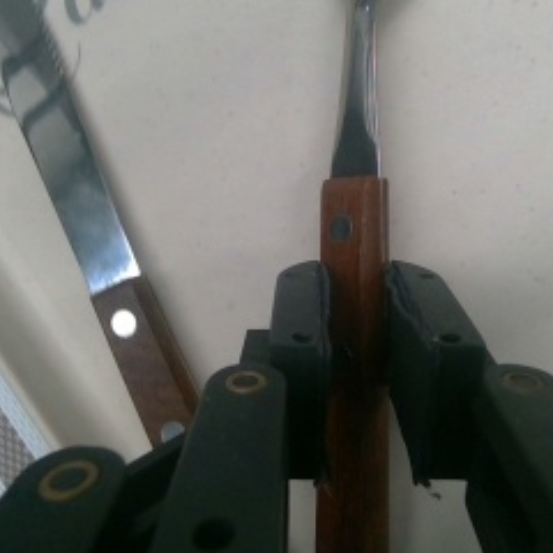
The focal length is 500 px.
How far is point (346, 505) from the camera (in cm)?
9.1
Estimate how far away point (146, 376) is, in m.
0.117
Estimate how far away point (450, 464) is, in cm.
7.6
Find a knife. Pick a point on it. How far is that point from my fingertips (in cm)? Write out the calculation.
Where the fingertips would meet: at (347, 309), depth ≈ 11.4 cm
Knife: at (150, 360), depth ≈ 11.6 cm
Forward = object depth - fingertip depth = 11.6 - 11.4 = 0.2 cm
Right of the fingertips ≈ -4.5 cm
Down from the fingertips ≈ 1.2 cm
Total distance = √(forward² + right² + down²) = √(0.2² + (-4.5)² + 1.2²) = 4.7 cm
